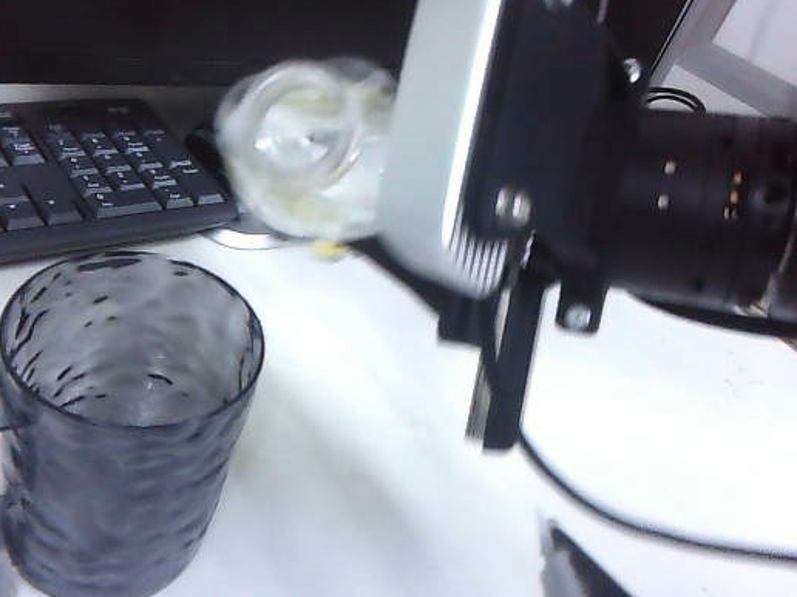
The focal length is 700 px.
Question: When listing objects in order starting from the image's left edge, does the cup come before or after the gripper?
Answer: before

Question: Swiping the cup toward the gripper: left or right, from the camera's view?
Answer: right

